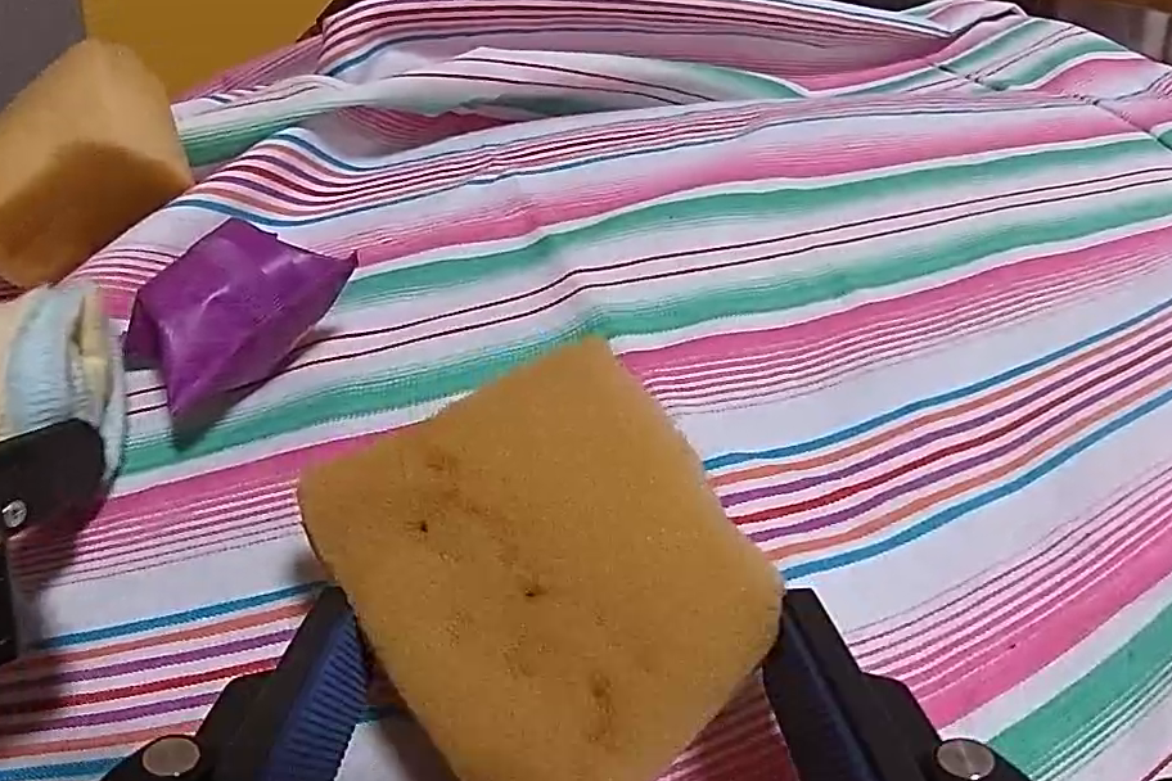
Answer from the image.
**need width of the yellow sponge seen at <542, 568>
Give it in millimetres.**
56 millimetres

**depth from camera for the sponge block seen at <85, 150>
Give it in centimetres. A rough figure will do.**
20 centimetres

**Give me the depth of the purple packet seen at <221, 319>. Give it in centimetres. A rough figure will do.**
17 centimetres

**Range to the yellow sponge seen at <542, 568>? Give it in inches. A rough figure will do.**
4 inches

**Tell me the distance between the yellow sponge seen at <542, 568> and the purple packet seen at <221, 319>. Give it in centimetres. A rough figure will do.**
11 centimetres

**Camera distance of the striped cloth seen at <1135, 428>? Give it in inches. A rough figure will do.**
7 inches

